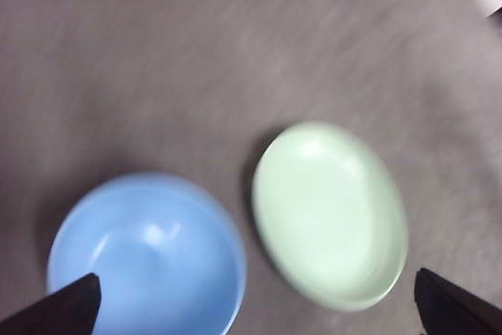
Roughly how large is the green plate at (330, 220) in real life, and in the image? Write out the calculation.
Real span ≈ 20.3 cm
Edges: (287, 130), (374, 303)
Span in pixels = √((374 - 287)² + (303 - 130)²) = 194 px
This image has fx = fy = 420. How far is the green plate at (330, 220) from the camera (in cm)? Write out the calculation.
Depth = focal length · real span / span in pixels = 420 · 20.3 / 194 = 43.9 cm
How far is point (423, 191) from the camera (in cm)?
58.7
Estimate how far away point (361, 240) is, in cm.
47.9
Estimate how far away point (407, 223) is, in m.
0.547
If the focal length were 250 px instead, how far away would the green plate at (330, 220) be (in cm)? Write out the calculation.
Depth = focal length · real span / span in pixels = 250 · 20.3 / 194 = 26.2 cm
